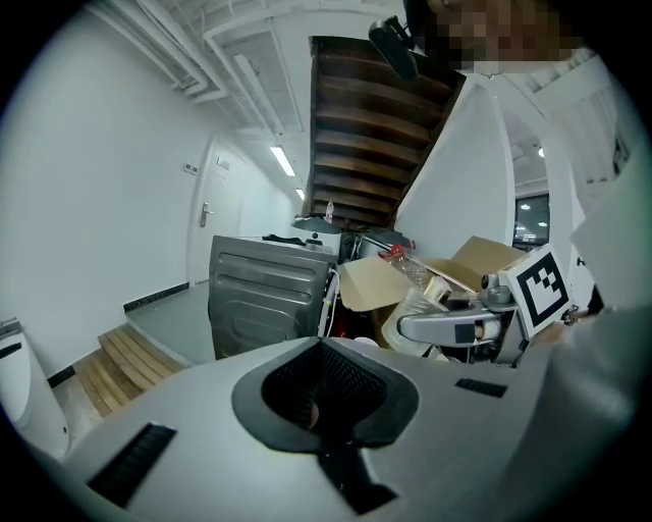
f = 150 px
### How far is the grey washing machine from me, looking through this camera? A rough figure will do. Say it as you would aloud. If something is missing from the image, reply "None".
Fifty-eight centimetres

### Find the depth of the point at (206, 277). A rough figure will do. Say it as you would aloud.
One hundred ninety-nine centimetres

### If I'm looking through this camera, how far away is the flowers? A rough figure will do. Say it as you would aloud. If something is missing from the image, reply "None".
None

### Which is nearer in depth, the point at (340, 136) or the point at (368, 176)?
The point at (340, 136)

